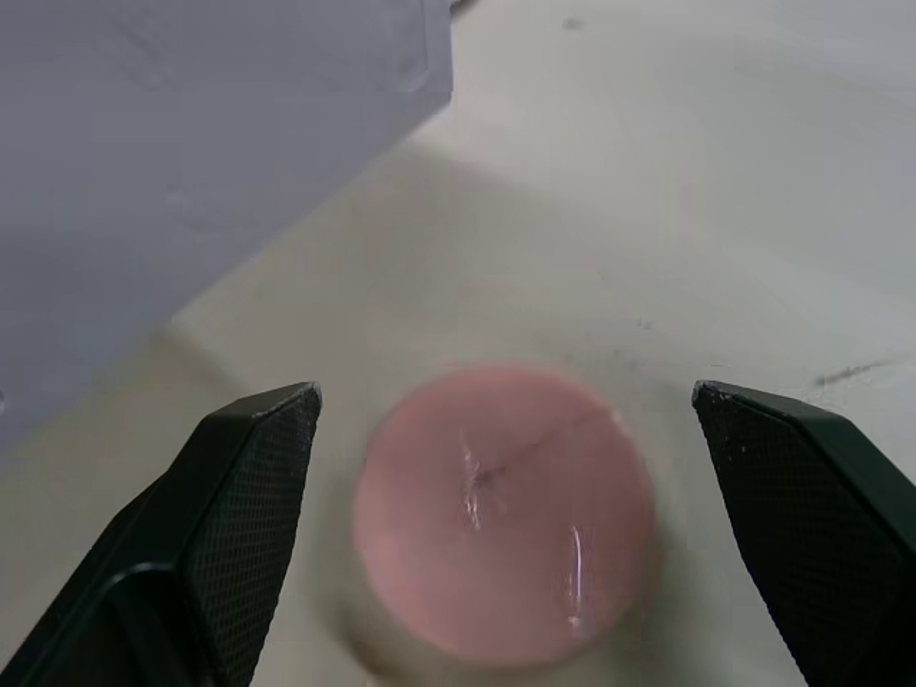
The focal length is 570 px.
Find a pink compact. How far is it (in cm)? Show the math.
Location: (504, 518)
Edges: (358, 491), (649, 542)
Apparent span = √((649 - 358)² + (542 - 491)²) = 295 px
True span ≈ 5.0 cm
Distance from the camera = focal length · true span / apparent span = 570 · 5.0 / 295 = 9.7 cm
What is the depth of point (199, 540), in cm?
5.8
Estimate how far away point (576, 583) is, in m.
0.09
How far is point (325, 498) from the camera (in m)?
0.10
